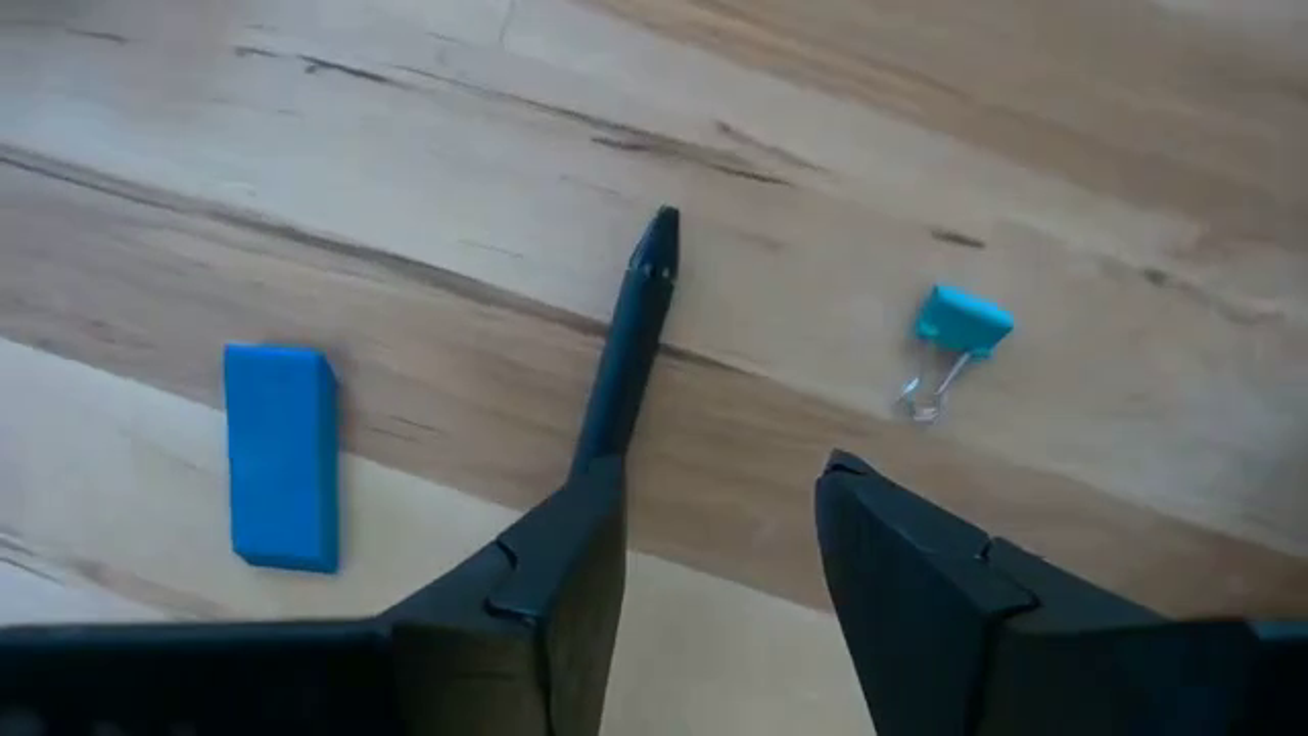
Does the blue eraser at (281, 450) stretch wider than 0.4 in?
yes

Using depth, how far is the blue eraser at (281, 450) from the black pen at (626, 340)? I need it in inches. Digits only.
3.0

